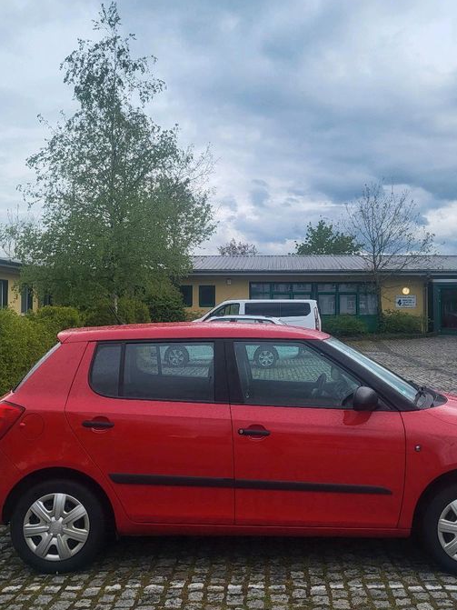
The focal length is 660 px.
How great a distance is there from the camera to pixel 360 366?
436 cm

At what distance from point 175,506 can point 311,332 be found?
1502 mm

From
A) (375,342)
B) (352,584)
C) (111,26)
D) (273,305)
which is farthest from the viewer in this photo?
(375,342)

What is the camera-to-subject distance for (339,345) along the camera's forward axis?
15.4 ft

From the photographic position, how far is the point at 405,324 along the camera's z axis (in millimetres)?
31756

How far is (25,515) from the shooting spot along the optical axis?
14.1 feet

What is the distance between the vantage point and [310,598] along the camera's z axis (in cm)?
387

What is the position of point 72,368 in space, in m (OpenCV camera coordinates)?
(-1.05, 0.43, 4.51)

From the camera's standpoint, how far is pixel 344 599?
3857 millimetres

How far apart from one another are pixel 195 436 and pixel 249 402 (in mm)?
404

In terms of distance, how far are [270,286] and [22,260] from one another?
15.9 meters

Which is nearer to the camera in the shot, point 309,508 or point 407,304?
point 309,508

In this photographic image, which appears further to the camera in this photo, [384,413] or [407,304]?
[407,304]

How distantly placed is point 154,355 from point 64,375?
24.1 inches

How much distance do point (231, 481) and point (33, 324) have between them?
8675mm

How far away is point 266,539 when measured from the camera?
4.91 m

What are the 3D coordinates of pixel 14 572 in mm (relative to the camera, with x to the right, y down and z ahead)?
(-1378, 1729, 4409)

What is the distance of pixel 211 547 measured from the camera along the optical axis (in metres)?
4.75

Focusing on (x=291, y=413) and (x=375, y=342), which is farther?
(x=375, y=342)

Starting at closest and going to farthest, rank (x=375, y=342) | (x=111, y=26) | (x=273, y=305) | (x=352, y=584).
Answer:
(x=352, y=584)
(x=273, y=305)
(x=111, y=26)
(x=375, y=342)

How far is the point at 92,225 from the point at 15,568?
1692 centimetres

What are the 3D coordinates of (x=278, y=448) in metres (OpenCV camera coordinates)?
(0.32, 0.90, 4.13)

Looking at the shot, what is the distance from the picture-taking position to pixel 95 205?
72.1 feet
